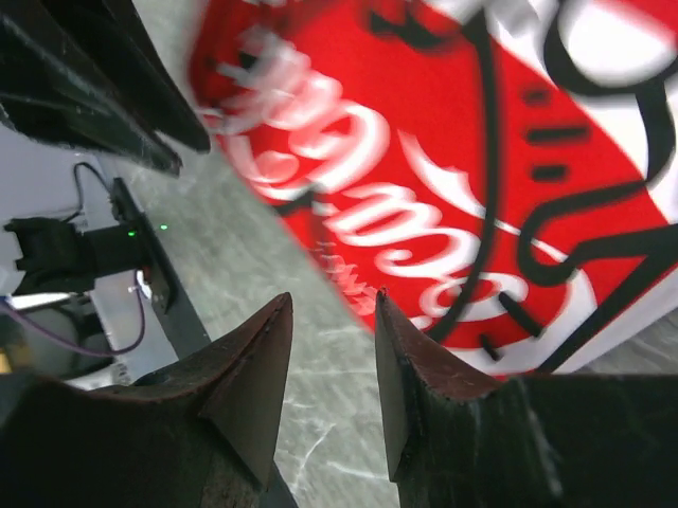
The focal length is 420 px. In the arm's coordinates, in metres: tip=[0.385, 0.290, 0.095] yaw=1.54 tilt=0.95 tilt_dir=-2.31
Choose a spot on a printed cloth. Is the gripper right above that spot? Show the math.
Printed cloth: at (423, 179)
Going straight down, the gripper lands at: (424, 268)
Error right in the picture ~ 0.000 m
Error up in the picture ~ 0.040 m
Picture right, in the arm's axes = (cos(yaw), sin(yaw)) = (cos(1.54), sin(1.54)) = (0.031, 1.000)
Picture up, in the arm's axes = (-sin(yaw), cos(yaw)) = (-1.000, 0.031)
Move = error right * picture right + error up * picture up = 0.000 * (0.031, 1.000) + 0.040 * (-1.000, 0.031) = (-0.040, 0.001) m
New position = tip + move = (0.385, 0.290) + (-0.040, 0.001) = (0.345, 0.291) m
Distance to move = sqrt((-0.040)**2 + 0.001**2) = 0.040 m
Lined up (within 0.02 m)? 0.040 >= 0.02, so no
